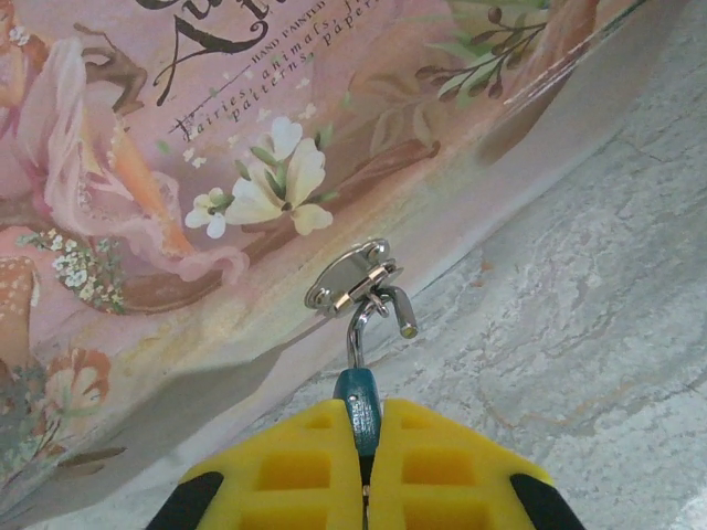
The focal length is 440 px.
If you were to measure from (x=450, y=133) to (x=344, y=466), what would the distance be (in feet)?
0.220

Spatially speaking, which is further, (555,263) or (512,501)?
(555,263)

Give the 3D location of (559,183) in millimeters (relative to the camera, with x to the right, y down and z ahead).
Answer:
(78, -32, 168)

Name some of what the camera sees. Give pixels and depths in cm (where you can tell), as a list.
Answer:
- small oval silver hasp [351, 276]: 9.9 cm
- flat pink illustrated box [166, 166]: 10.9 cm
- pale metal shackle [356, 340]
- grey marbled tabletop [574, 309]: 15.5 cm

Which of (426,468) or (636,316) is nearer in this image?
(426,468)

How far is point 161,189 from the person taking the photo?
10.7 centimetres

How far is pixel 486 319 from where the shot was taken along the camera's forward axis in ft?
0.530

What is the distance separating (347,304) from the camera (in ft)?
0.333

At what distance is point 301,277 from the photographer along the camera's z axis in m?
0.093

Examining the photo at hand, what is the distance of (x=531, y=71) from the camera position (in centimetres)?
9.0

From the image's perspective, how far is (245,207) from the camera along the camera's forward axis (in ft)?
0.323

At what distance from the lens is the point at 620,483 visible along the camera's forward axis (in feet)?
0.452

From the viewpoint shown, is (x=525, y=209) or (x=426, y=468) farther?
(x=525, y=209)

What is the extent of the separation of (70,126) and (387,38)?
0.297ft

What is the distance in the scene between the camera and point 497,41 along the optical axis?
93 mm

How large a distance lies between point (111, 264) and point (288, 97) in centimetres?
5.9

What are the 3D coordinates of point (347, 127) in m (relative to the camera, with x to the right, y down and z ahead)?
(-0.003, -0.031, 0.097)
